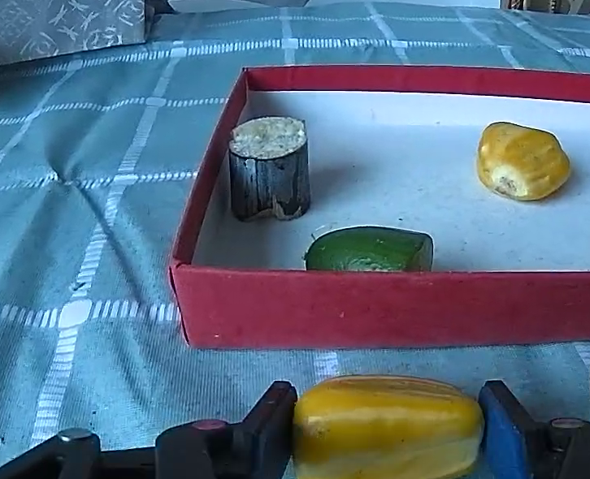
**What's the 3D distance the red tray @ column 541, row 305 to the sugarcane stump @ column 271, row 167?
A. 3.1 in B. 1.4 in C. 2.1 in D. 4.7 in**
D. 4.7 in

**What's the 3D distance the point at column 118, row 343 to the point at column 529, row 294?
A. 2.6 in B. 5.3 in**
B. 5.3 in

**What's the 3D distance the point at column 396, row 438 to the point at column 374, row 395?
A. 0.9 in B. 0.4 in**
B. 0.4 in

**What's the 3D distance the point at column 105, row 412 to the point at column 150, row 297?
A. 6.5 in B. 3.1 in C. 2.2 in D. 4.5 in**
C. 2.2 in

